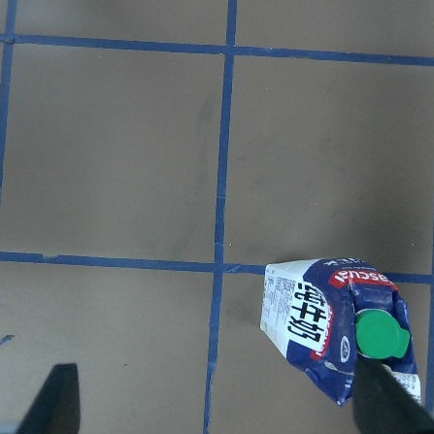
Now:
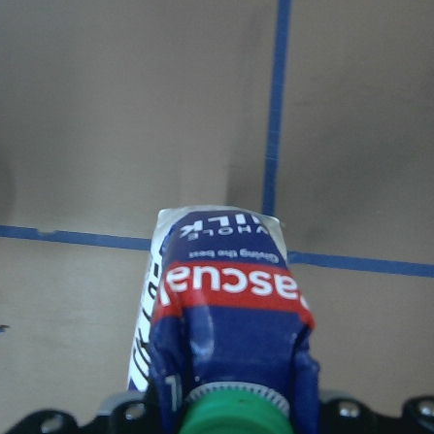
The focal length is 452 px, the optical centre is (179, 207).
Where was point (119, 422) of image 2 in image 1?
on the gripper
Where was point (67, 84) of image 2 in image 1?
[70, 144]
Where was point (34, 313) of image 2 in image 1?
[37, 323]
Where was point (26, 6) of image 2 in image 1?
[40, 88]
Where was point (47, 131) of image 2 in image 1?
[53, 178]
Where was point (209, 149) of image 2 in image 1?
[176, 190]
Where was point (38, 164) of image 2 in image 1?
[45, 203]
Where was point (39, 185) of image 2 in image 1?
[45, 220]
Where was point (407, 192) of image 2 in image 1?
[314, 220]
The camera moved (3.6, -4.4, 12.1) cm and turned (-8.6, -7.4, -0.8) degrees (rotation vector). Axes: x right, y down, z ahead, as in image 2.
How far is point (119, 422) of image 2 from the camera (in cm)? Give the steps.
In image 1: it moves with the camera, so can't triangulate
Depth: about 10.8 cm
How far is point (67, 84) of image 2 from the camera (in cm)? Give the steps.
In image 1: (70, 144)
Lens distortion: small
Corrected for the turn = (70, 144) rotated by (8.6, 7.4, 0.8) degrees = (129, 74)
Shift in x = 129 - 67 = 62 px
Pixels from centre = 129 - 179 = -50 px
Depth = (focal length * move right - pixels from centre * move ahead) / shift = (452 * 3.6 - (-50) * 12.1) / 62 = (1627.2 - (-605)) / 62 = 2232.2 / 62 = 36.0 cm
